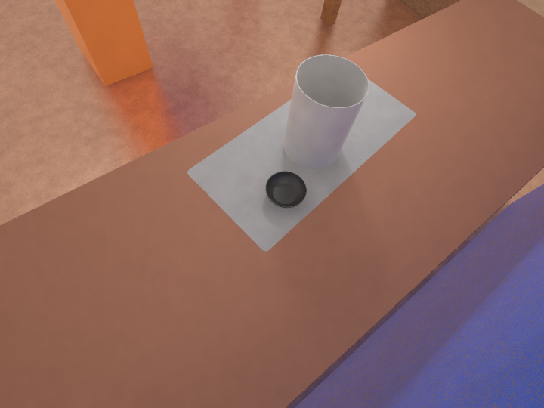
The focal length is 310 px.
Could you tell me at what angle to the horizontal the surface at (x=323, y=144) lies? 90 degrees
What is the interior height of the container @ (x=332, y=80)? 7.6 inches
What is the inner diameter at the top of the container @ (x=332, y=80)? 5.3 inches
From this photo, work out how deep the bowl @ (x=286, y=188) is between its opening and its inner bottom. 0.8 inches
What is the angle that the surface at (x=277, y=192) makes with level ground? 1 degree
